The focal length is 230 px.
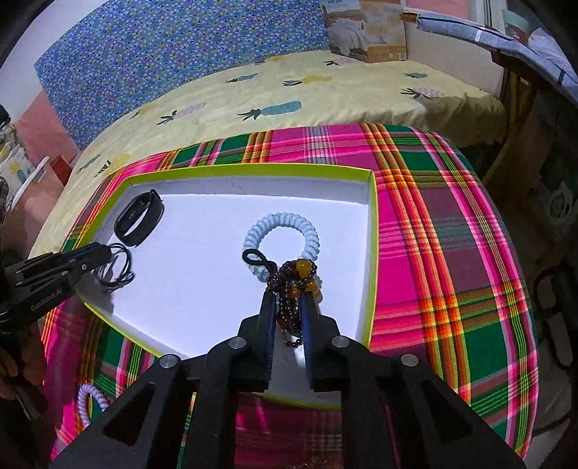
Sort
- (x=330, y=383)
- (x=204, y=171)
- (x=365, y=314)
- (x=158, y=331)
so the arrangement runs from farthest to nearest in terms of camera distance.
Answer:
(x=204, y=171)
(x=158, y=331)
(x=365, y=314)
(x=330, y=383)

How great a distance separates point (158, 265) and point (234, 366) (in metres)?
0.14

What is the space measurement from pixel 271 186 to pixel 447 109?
2.103 feet

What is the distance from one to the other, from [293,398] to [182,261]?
0.13m

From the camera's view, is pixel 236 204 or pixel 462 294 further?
pixel 236 204

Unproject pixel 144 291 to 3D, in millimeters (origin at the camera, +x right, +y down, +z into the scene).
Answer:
(-119, 46, 153)

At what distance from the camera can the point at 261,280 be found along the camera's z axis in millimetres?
146

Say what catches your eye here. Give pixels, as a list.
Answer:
- bead bracelet (293, 279)
- coil tie (280, 231)

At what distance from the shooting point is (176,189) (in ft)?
0.70

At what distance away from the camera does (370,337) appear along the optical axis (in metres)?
0.09

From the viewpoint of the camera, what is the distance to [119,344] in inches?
5.03

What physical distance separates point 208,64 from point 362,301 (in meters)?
1.38

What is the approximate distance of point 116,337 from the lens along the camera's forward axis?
13.2 cm

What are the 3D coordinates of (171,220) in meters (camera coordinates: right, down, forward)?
(-0.114, -0.014, 0.198)

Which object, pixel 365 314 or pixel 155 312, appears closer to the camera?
pixel 365 314

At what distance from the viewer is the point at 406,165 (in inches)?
7.57

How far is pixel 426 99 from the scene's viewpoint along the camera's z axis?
47.7 cm

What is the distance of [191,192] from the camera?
213 mm
